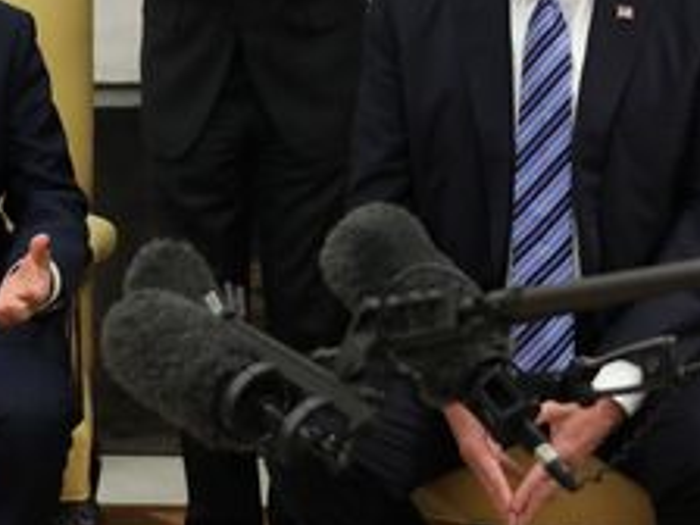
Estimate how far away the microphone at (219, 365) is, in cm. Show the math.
Edge pixels: (126, 269), (347, 459)
Physical span across the view: about 14.6 cm
Span in the image = sqrt((347 - 126)^2 + (459 - 269)^2) = 291 px
Focal length: about 2020 px
Depth = focal length * physical span / span in the image = 2020 * 14.6 / 291 = 101.3 cm
